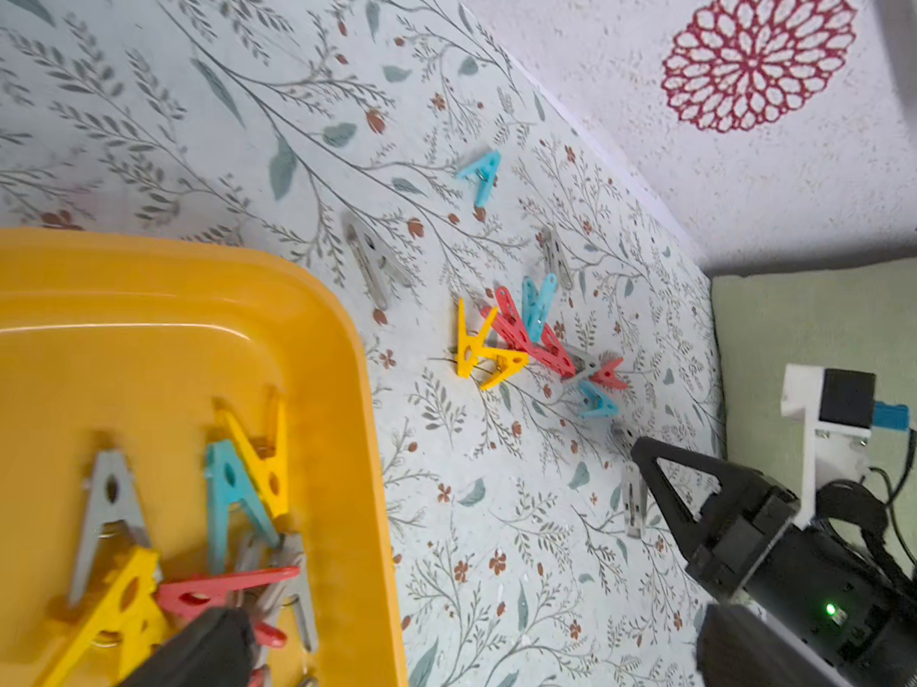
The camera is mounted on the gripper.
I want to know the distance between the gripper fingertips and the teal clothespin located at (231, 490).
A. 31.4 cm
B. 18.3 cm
B.
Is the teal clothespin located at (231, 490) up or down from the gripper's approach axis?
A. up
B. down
B.
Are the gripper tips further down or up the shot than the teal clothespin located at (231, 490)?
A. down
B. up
A.
